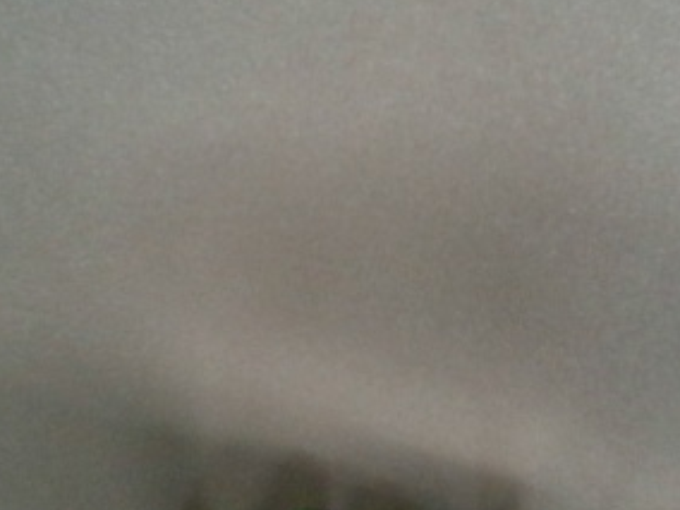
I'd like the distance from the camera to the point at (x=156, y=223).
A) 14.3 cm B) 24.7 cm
A

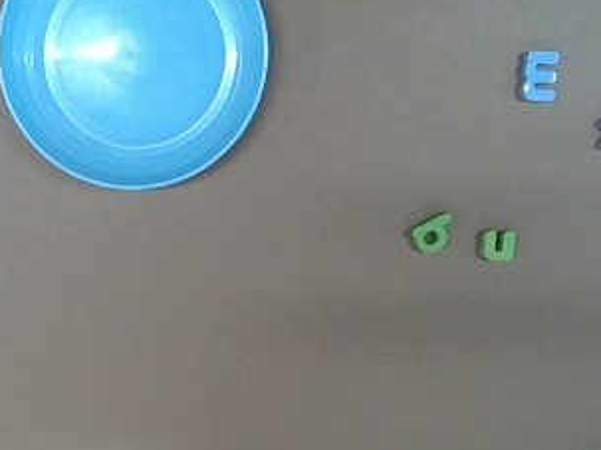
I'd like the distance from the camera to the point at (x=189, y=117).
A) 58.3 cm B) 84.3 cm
A

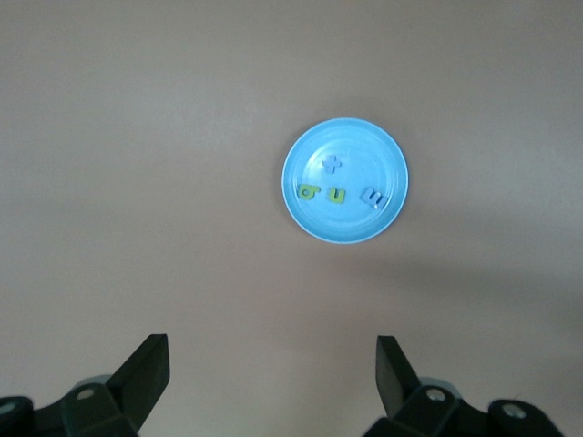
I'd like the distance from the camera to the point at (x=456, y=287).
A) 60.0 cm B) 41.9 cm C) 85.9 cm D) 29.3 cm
A

